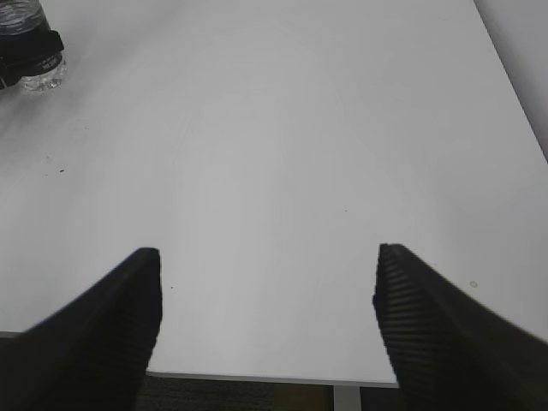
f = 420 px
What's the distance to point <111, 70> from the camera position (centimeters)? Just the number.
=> 51.7
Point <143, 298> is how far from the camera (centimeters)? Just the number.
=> 10.4
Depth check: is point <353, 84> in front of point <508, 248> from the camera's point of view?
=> no
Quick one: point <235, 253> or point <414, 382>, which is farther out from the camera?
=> point <235, 253>
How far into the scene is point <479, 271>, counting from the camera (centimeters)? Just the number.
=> 37.8
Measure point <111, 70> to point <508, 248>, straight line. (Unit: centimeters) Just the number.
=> 47.8
